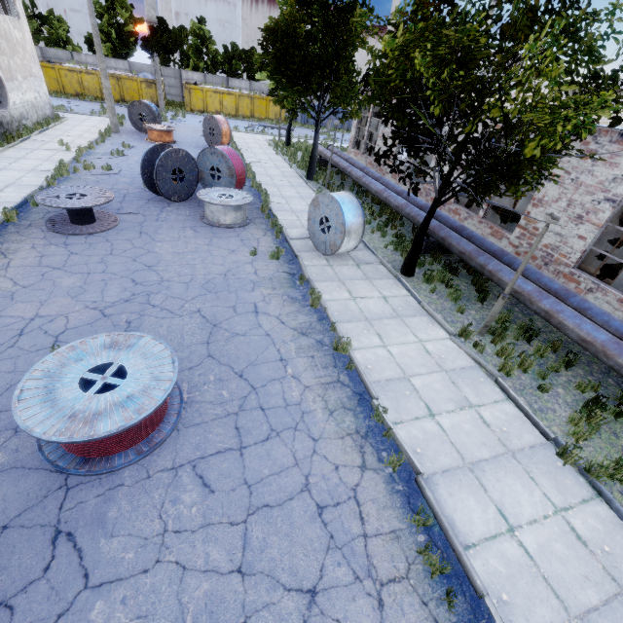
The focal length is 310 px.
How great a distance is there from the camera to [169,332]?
6.93 meters

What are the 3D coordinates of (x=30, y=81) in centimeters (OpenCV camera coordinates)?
(-1790, -1468, 1986)

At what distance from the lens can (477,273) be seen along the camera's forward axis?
1105 centimetres

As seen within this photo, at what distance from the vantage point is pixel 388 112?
27.3 ft

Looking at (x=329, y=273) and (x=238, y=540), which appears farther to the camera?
(x=329, y=273)

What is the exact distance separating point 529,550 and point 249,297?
7.27 meters

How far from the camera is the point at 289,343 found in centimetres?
719

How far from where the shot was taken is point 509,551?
4391 millimetres

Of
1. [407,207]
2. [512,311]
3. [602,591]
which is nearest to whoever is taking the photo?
[602,591]

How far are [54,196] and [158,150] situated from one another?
14.1ft

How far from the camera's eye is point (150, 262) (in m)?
9.12

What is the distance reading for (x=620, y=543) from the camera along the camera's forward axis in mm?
4684

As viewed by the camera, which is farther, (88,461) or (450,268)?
(450,268)

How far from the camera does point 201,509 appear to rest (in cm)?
427

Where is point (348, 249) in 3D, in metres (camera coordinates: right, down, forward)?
(1.30, -2.15, 10.81)

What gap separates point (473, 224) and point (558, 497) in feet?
38.5

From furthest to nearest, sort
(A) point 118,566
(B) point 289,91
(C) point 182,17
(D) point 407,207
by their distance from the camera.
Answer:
(C) point 182,17 > (B) point 289,91 > (D) point 407,207 > (A) point 118,566

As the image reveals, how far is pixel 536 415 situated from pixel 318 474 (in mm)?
4875

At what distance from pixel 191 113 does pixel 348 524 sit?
42.3 m

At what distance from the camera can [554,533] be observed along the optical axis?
466cm

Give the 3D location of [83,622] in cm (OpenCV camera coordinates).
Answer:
(-241, 329, 329)

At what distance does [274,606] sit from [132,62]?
52192 mm

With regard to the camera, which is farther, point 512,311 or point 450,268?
point 450,268
